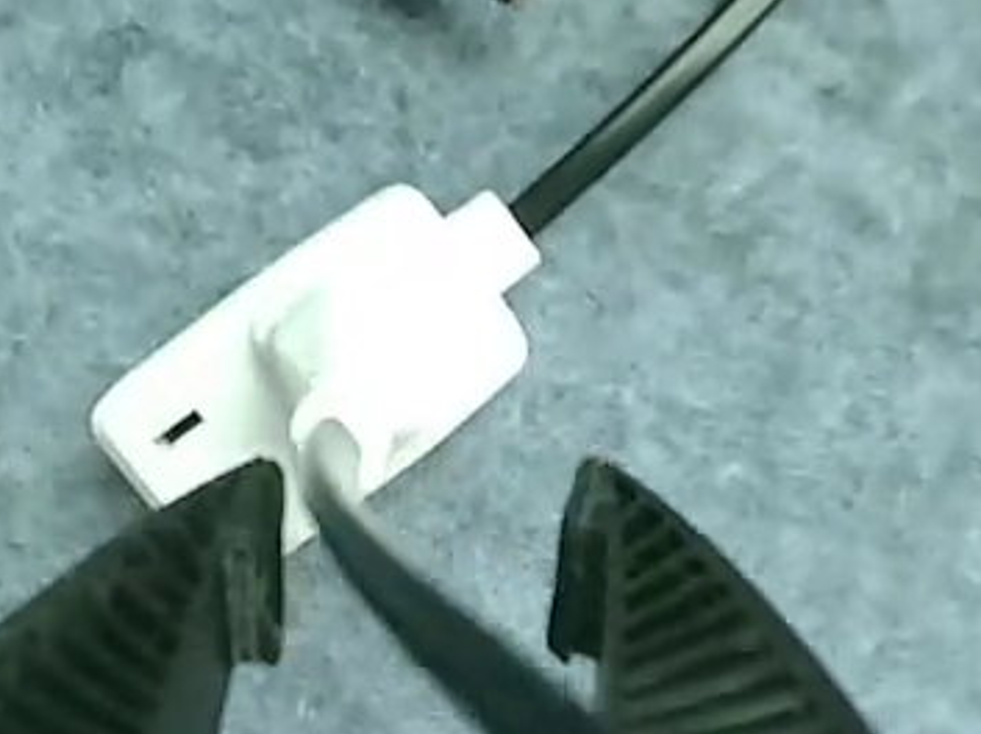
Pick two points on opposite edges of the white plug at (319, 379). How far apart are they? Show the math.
Actual span ≈ 5.8 cm
Edges: (147, 505), (525, 230)
Apparent span = √((525 - 147)² + (505 - 230)²) = 467 px
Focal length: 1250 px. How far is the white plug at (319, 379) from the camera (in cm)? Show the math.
Distance from the camera = focal length × actual span / apparent span = 1250 × 5.8 / 467 = 15.5 cm
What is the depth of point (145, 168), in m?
0.17
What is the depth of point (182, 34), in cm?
16.4
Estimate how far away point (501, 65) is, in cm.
16.4
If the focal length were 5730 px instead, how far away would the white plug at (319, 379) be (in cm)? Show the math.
Distance from the camera = focal length × actual span / apparent span = 5730 × 5.8 / 467 = 71.2 cm
